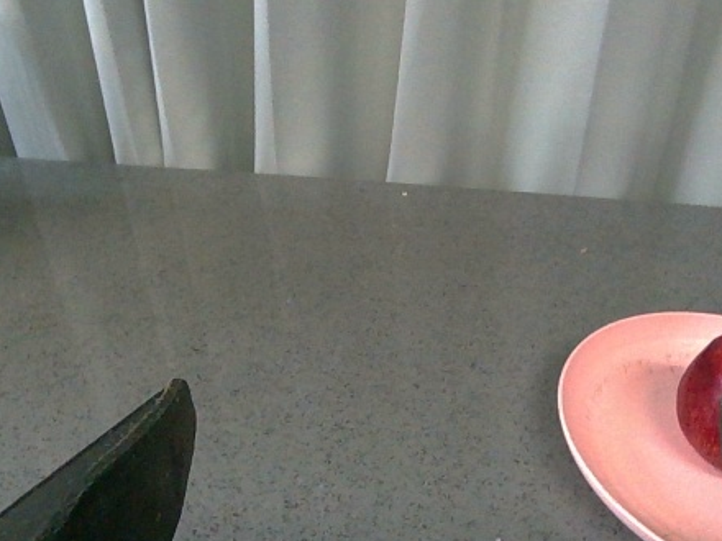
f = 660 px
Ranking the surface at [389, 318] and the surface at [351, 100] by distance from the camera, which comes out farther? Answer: The surface at [351, 100].
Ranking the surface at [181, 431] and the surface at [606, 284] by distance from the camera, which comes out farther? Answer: The surface at [606, 284].
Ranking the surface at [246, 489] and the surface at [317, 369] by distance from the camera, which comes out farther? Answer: The surface at [317, 369].
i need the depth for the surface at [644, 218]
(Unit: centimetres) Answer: Roughly 66.8 centimetres.
